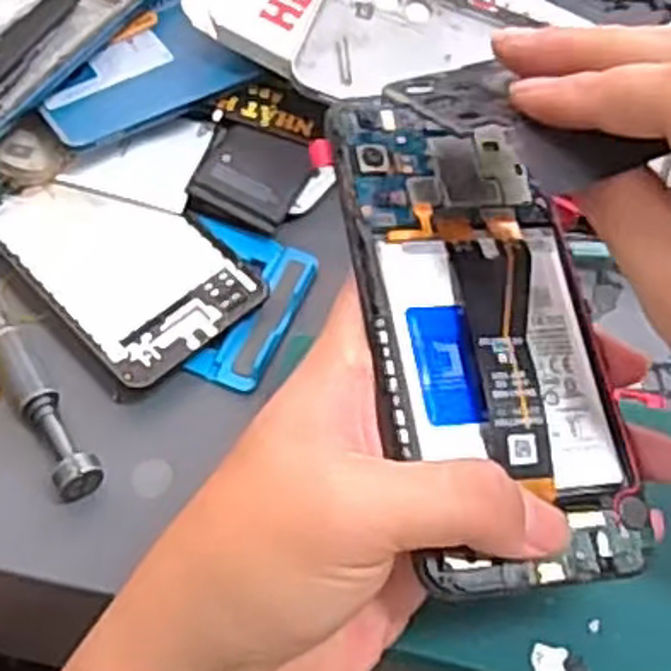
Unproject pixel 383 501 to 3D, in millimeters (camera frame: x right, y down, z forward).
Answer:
(12, 42, 269)

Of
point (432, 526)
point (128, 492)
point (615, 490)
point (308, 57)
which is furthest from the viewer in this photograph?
point (308, 57)

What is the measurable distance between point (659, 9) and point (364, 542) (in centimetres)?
35.6

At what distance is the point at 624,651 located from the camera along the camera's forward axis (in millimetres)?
338

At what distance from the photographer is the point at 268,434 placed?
11.66 inches

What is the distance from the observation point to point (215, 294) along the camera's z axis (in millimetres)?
410

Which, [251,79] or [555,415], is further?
[251,79]

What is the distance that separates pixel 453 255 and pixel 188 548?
4.77 inches

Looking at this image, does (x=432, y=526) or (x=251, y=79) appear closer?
(x=432, y=526)

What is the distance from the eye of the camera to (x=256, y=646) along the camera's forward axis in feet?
0.92

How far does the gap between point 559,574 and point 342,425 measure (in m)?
0.07

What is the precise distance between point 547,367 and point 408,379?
4.5 centimetres

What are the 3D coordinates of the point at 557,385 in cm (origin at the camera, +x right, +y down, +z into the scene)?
(6.6, 1.4, 31.8)

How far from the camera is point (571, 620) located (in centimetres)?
34.3

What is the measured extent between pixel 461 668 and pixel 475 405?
88 mm

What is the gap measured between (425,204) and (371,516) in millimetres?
110

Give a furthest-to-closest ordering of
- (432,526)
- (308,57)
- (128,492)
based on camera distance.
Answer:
(308,57) > (128,492) > (432,526)

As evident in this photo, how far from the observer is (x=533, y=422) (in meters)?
0.30

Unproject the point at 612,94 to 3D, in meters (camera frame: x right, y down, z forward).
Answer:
(0.072, -0.063, 0.268)

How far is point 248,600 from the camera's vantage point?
0.898 feet

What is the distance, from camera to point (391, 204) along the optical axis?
328 millimetres

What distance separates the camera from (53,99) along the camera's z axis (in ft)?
1.43

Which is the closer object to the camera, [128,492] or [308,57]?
[128,492]
